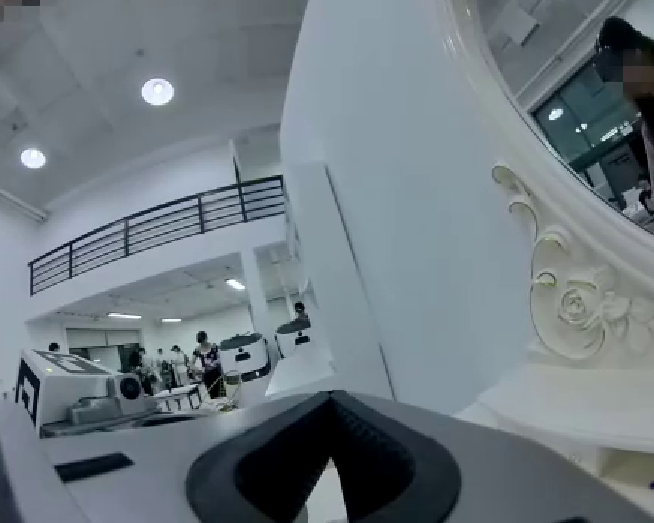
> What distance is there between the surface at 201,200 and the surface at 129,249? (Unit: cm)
About 158.3 centimetres, straight-line.
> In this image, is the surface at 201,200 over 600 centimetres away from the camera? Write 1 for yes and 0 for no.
0
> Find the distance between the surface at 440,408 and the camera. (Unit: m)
Estimated at 0.608 metres.
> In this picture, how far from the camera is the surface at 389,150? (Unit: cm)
Estimated at 62.8 centimetres.
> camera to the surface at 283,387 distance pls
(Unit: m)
Roughly 0.975 metres from the viewpoint.
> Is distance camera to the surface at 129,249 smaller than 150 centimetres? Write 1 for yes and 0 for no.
0
